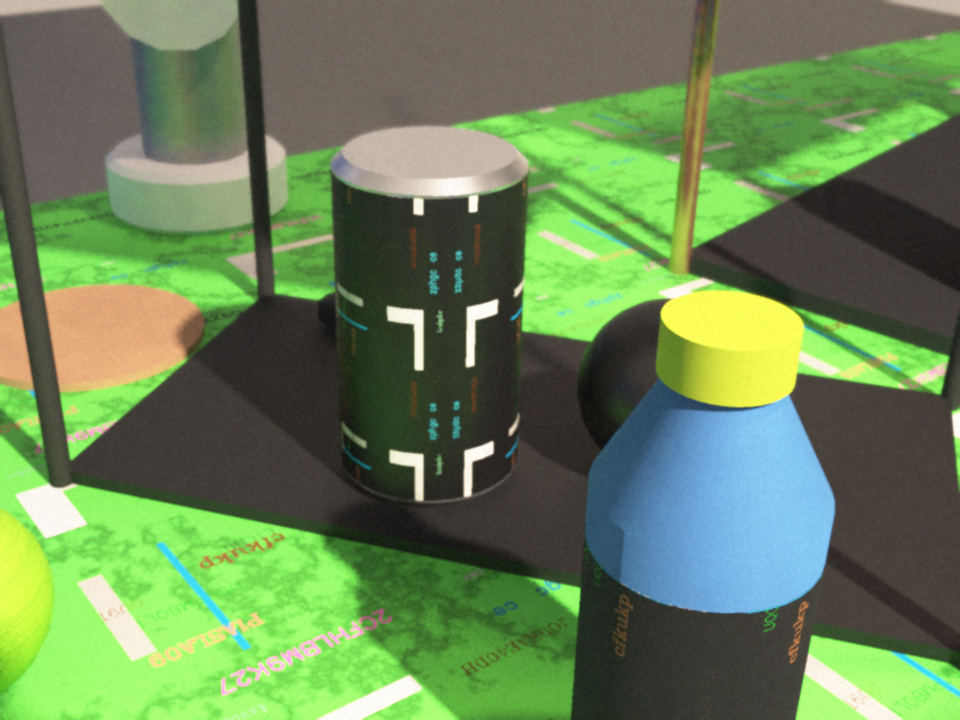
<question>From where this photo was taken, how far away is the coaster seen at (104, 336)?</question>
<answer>about 54.7 cm</answer>
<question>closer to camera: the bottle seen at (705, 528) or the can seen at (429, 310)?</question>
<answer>the bottle</answer>
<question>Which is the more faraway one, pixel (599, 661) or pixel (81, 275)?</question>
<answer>pixel (81, 275)</answer>
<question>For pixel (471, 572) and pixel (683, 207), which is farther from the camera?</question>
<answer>pixel (683, 207)</answer>
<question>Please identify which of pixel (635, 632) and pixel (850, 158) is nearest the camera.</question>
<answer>pixel (635, 632)</answer>
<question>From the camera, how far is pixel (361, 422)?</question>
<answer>about 41.9 cm</answer>
